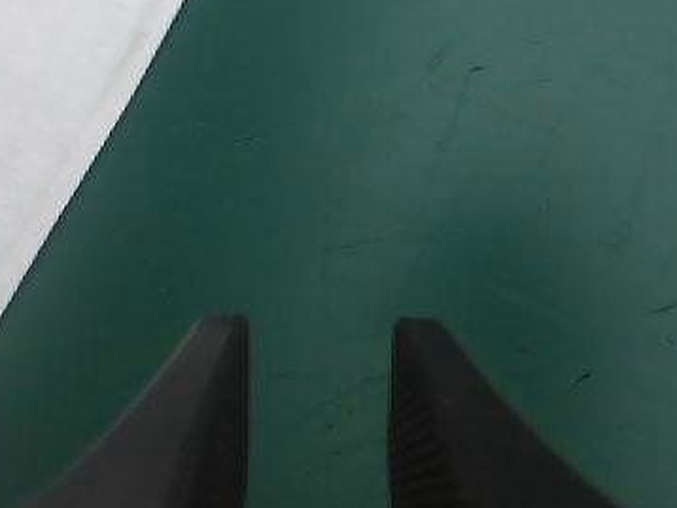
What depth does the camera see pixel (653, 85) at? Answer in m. 0.287 meters
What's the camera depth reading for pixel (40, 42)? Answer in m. 0.325 meters
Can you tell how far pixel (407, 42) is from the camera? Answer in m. 0.301 meters
